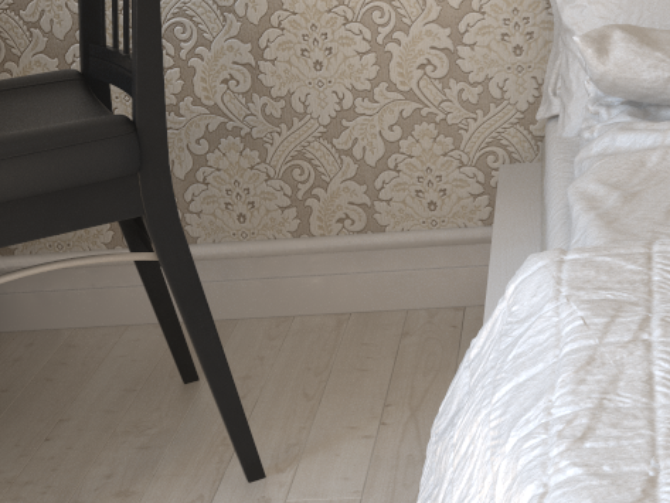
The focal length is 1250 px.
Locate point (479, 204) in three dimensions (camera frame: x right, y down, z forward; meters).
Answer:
(0.27, -0.09, 2.35)

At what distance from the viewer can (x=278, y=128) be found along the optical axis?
236 cm

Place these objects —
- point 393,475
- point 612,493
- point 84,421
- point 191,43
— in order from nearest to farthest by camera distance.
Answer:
point 612,493, point 393,475, point 84,421, point 191,43

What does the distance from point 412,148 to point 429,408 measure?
52 centimetres

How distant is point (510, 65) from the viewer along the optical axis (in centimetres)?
225

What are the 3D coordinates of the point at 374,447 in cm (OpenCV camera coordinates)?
(6, 30, 197)

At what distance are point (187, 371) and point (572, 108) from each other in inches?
33.1

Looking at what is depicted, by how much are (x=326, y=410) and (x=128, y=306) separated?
601mm

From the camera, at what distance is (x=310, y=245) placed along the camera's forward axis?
242cm

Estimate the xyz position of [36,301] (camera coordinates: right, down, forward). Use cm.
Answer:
(-59, 9, 256)

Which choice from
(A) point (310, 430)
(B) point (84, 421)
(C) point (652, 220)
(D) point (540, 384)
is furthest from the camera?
(B) point (84, 421)

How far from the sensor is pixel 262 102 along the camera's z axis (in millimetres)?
2347

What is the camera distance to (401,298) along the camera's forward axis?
2434 mm

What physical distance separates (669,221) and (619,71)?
355 millimetres

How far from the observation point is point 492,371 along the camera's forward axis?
111cm

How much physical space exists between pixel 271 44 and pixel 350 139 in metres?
0.23

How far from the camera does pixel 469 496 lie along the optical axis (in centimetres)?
104

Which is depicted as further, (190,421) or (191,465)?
(190,421)

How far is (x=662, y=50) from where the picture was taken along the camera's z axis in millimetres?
1663

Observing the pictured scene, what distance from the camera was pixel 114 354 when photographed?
95.5 inches

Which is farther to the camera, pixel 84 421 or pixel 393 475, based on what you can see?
pixel 84 421

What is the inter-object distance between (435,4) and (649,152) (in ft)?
2.56

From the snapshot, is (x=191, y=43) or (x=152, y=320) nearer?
(x=191, y=43)
